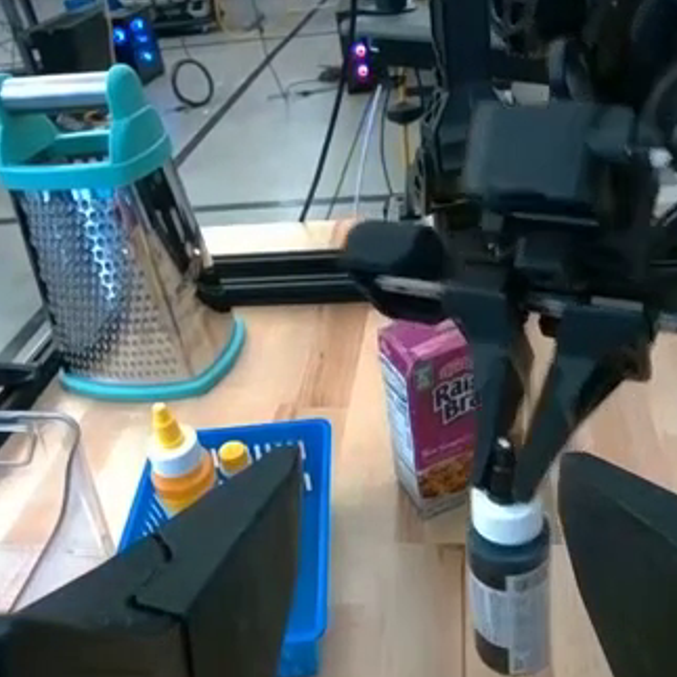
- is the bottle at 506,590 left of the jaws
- no
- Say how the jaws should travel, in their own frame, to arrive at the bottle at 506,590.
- right by 4.4 cm / down by 12.5 cm / forward by 12.8 cm
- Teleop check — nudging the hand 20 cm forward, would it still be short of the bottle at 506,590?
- no
